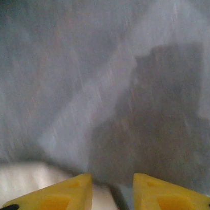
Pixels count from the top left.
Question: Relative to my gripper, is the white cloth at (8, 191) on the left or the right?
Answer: Left

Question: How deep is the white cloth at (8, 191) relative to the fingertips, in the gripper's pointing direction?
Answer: 0.7 inches

